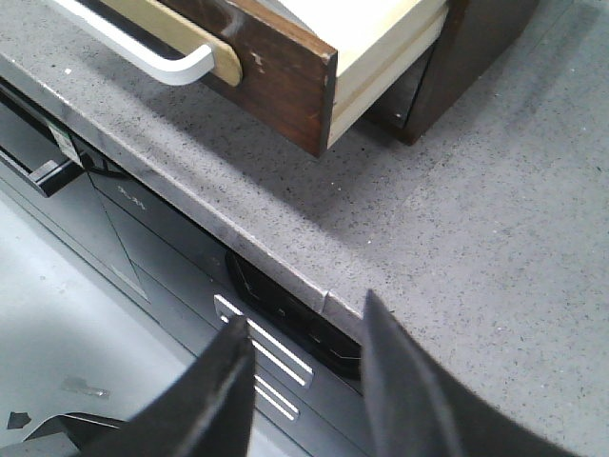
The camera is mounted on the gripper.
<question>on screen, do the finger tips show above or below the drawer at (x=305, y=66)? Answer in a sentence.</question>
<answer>The finger tips appear below the drawer at (x=305, y=66) in the photo.</answer>
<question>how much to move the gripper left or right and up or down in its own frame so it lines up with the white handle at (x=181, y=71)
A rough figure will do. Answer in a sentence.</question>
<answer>You'd move 7cm left and 5cm up.</answer>
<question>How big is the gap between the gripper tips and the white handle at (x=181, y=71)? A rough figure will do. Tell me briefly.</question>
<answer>roughly 20cm</answer>
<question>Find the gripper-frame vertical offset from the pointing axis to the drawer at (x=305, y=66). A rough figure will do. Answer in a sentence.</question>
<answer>The gripper should go 6cm up.</answer>
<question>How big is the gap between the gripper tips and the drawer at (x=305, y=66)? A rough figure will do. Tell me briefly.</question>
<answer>roughly 16cm</answer>
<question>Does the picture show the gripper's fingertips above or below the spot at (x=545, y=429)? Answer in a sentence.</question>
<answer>In the picture, the gripper's fingertips are above the spot at (x=545, y=429).</answer>
